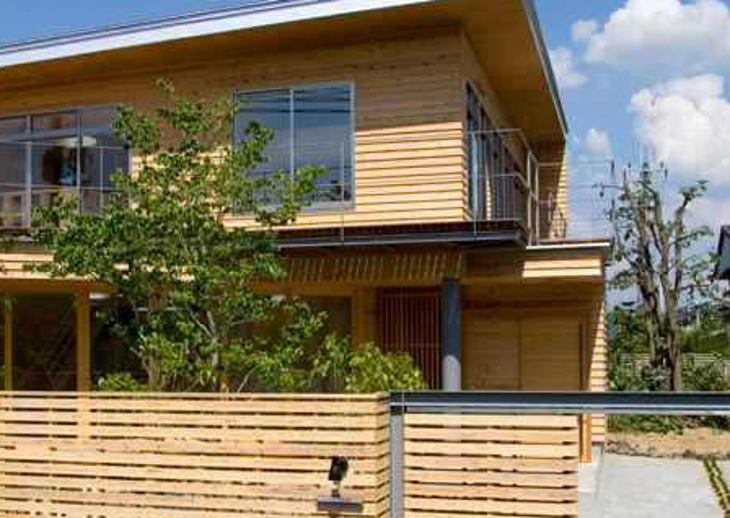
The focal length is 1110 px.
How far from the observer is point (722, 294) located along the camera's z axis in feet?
112

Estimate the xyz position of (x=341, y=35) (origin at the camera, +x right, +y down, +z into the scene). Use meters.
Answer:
(-0.35, -3.22, 15.96)

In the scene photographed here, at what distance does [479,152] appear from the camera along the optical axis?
17748 mm

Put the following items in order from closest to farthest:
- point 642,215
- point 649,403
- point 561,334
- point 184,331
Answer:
point 649,403 → point 184,331 → point 561,334 → point 642,215

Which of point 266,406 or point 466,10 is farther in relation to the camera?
point 466,10

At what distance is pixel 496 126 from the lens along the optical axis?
19.8m

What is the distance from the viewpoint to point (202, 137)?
51.1 ft

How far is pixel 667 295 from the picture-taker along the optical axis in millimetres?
29465

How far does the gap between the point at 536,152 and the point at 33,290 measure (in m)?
13.5

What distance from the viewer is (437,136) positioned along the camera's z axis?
616 inches

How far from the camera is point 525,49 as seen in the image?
17603 millimetres

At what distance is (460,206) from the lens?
1558 centimetres

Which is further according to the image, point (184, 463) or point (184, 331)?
point (184, 331)

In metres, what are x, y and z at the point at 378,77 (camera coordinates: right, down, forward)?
(0.19, -2.60, 15.96)

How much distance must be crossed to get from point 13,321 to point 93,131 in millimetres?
3373

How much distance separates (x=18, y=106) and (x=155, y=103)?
2.62m

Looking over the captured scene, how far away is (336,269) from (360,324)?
6.68ft

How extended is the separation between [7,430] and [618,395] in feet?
17.7

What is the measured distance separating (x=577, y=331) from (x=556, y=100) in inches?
172

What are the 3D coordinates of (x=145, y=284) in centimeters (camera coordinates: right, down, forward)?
(-237, 27, 1189)

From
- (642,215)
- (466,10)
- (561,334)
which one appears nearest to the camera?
(466,10)

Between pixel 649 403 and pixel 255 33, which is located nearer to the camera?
pixel 649 403

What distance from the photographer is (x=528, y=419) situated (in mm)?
9091
